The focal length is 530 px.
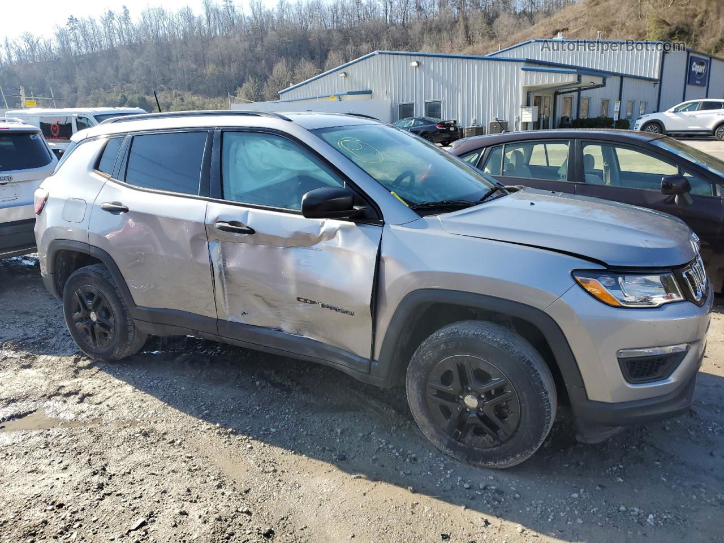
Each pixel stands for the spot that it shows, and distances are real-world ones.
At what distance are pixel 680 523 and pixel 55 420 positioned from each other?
352cm

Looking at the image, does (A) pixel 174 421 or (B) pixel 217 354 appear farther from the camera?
(B) pixel 217 354

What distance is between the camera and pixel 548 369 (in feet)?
8.34

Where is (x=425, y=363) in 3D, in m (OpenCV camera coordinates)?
(0.32, 0.47, 2.72)

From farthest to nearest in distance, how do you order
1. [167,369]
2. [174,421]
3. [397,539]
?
[167,369] > [174,421] > [397,539]

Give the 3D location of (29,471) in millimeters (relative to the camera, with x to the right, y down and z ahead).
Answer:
(-1783, 1073, 2852)

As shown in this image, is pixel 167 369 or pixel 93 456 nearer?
pixel 93 456

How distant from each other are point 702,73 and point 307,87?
30.7m

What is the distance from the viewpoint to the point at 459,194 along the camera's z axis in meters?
3.16

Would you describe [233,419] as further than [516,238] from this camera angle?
Yes

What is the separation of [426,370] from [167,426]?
5.50 ft

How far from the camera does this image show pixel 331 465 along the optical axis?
286 centimetres

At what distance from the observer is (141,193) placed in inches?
142

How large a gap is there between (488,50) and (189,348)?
8442cm

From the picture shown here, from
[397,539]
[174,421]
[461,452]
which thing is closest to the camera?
[397,539]

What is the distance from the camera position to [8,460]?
297 centimetres

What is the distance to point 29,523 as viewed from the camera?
247cm

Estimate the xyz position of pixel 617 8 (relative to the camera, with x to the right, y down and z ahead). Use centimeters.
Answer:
(3202, -3294, 6650)

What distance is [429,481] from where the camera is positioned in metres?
2.71

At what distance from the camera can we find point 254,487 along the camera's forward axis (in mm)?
2684

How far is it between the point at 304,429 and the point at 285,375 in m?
0.71

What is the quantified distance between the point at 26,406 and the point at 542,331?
333cm

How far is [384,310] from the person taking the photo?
274 centimetres
